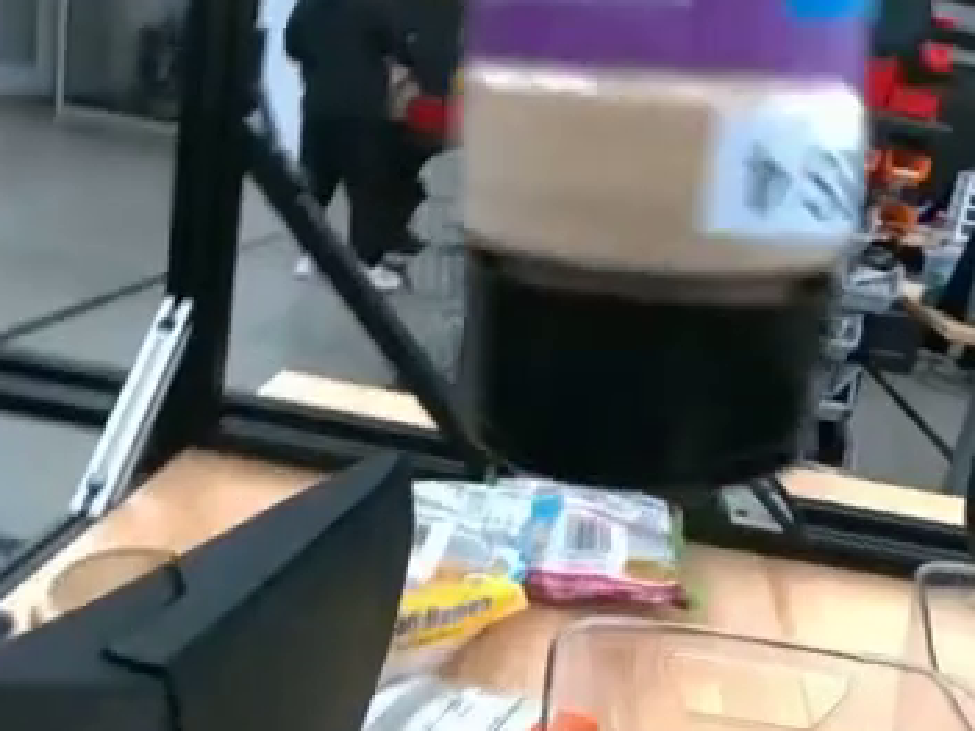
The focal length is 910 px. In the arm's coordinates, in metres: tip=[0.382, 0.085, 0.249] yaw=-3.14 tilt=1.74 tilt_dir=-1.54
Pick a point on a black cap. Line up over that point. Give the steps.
Black cap: at (640, 371)
Going straight down, the gripper lands: below the image
Gap right in the image ≈ -0.010 m
Gap up in the image ≈ -0.022 m (measured parallel to the ground, though from here the point appears above the landing spot)
Image right, in the arm's axes = (cos(yaw), sin(yaw)) = (cos(-3.14), sin(-3.14)) = (-1.000, -0.002)
Image up, in the arm's axes = (-sin(yaw), cos(yaw)) = (0.002, -1.000)
Move = gap right · image right + gap up · image up = -0.010 · (-1.000, -0.002) + (-0.022) · (0.002, -1.000) = (0.010, 0.022) m
New position = tip + move = (0.382, 0.085) + (0.010, 0.022) = (0.392, 0.107) m
Distance to move = √(0.010² + 0.022²) = 0.024 m
Already lined up (within 0.02 m)? 0.024 ≥ 0.02, so no
